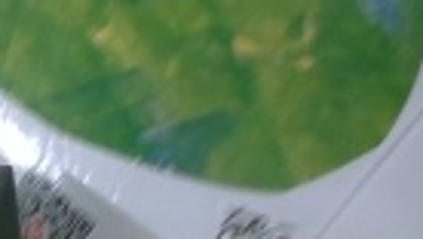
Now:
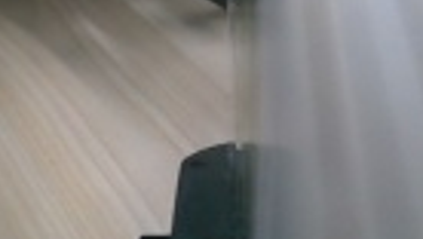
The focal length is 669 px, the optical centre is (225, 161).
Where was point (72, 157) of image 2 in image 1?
out of view
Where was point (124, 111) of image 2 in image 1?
out of view
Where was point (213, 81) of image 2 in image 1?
out of view
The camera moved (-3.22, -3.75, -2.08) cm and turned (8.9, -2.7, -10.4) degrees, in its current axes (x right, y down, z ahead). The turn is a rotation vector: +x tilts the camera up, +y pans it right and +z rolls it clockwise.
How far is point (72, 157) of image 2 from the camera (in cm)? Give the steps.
Match in image 1: out of view, so can't triangulate
Estimated depth: about 23.3 cm
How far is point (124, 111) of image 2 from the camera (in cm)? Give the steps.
Match in image 1: out of view, so can't triangulate
Estimated depth: about 24.2 cm
